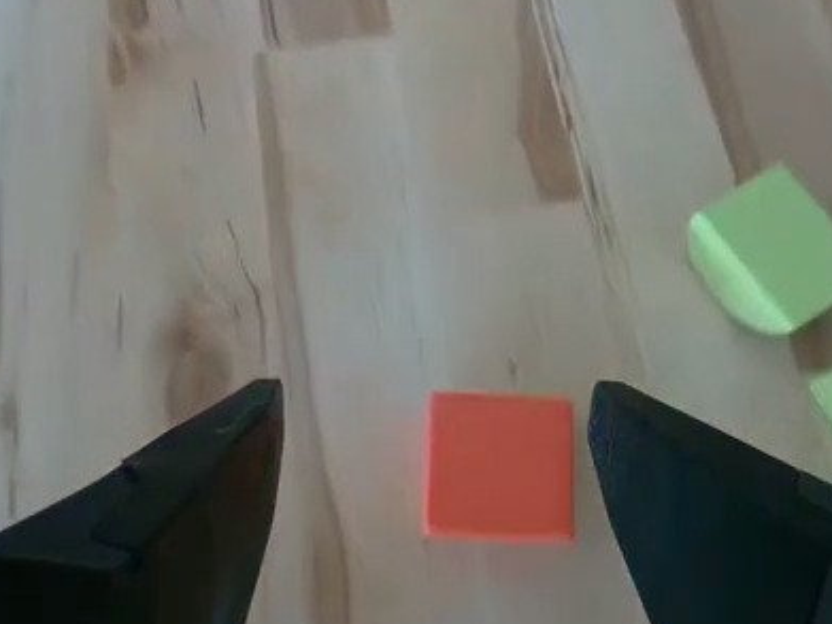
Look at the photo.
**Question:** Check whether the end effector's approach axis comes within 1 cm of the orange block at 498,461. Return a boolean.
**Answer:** False

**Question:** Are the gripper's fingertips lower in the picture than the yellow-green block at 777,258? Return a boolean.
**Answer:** True

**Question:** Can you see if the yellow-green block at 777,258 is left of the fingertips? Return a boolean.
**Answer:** False

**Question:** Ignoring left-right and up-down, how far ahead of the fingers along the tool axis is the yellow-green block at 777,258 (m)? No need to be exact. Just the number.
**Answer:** 0.06

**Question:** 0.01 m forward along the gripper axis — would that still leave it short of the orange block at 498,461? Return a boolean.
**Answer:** True

